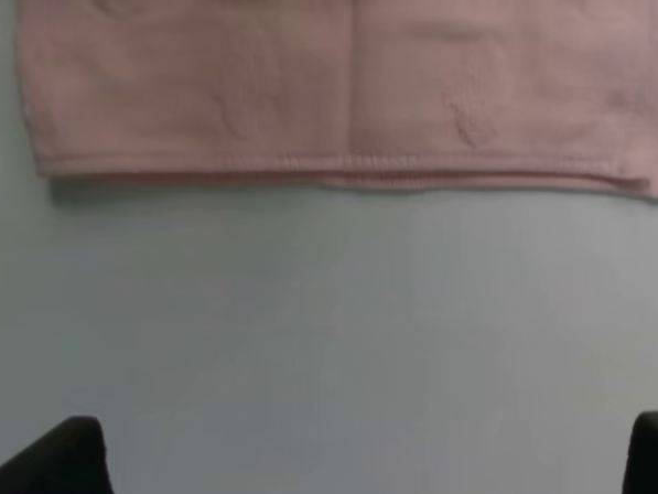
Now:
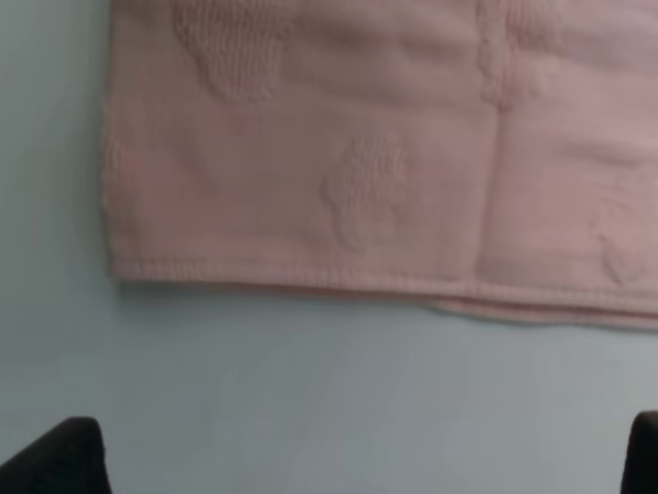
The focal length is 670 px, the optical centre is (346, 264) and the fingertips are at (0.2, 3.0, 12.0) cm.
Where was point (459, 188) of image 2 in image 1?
[325, 75]
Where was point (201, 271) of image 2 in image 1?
[113, 165]
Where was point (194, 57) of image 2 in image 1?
out of view
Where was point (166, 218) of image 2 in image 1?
[78, 121]
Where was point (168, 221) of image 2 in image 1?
[80, 124]
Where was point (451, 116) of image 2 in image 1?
[311, 12]
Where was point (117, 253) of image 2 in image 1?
[41, 154]
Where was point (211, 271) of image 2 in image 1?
[122, 165]
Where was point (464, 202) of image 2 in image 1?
[331, 86]
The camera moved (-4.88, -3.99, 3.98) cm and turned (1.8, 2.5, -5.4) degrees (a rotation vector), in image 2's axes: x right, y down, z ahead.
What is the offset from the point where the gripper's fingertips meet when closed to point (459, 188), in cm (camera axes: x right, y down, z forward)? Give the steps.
Same point in image 1: (325, 75)
Lens distortion: small
Without the rotation = (325, 75) rotated by (-1.8, -2.5, 5.4) degrees = (313, 95)
Shift in x = 313 - 459 = -146 px
Pixels from centre = 313 - 346 = -33 px
Depth = (focal length * move right - pixels from centre * move ahead) / shift = (670 * (-4.88) - (-33) * 3.98) / (-146) = (-3269.6 - (-131.34)) / (-146) = -3138.26 / (-146) = 21.5 cm
Right of the camera = (x - centre x) * depth / focal length = (459 - 346) * 21.5 / 670 = 3.6 cm
Down from the camera = (y - centre y) * depth / focal length = (188 - 264) * 21.5 / 670 = -2.4 cm
Offset = (right, down, depth) - fingertips = (3.6, -2.4, 21.5) - (0.2, 3.0, 12.0) = (3.4, -5.4, 9.5) cm
Between the fingers? no
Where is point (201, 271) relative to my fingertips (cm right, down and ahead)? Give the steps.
Same point in image 1: (113, 165)
Lens distortion: small
Without the rotation = (113, 165) rotated by (-1.8, -2.5, 5.4) degrees = (90, 162)
Shift in x = 90 - 201 = -111 px
Pixels from centre = 90 - 346 = -256 px
Depth = (focal length * move right - pixels from centre * move ahead) / shift = (670 * (-4.88) - (-256) * 3.98) / (-111) = (-3269.6 - (-1018.88)) / (-111) = -2250.72 / (-111) = 20.3 cm
Right of the camera = (x - centre x) * depth / focal length = (201 - 346) * 20.3 / 670 = -4.4 cm
Down from the camera = (y - centre y) * depth / focal length = (271 - 264) * 20.3 / 670 = 0.2 cm
Offset = (right, down, depth) - fingertips = (-4.4, 0.2, 20.3) - (0.2, 3.0, 12.0) = (-4.6, -2.8, 8.3) cm
Between the fingers? no
